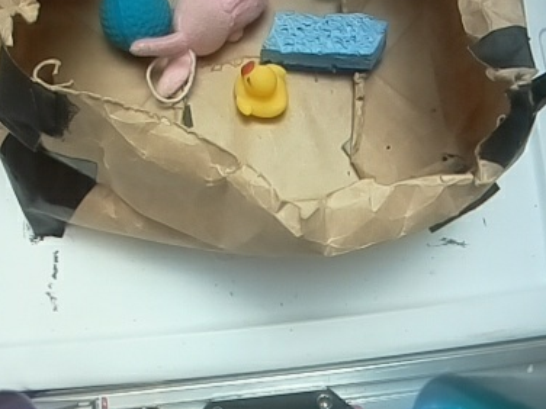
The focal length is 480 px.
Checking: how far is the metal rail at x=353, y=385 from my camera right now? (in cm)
~27.3cm
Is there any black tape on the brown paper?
Yes, there are pieces of black tape on the brown paper.
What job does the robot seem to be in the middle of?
Probably picking items from or placing them into a paper bag.
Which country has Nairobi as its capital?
Nairobi is the capital of Kenya.
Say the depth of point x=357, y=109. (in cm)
~30.1cm
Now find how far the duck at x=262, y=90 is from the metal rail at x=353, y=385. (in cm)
~17.7cm
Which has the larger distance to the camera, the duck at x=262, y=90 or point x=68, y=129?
The duck at x=262, y=90
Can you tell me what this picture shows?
A crumpled brown paper bag with black tape on it lies open on a white surface, holding a yellow rubber duck, a blue sponge, a pink plush toy and a textured blue ball.
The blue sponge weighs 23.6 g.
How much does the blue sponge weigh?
23.6 g
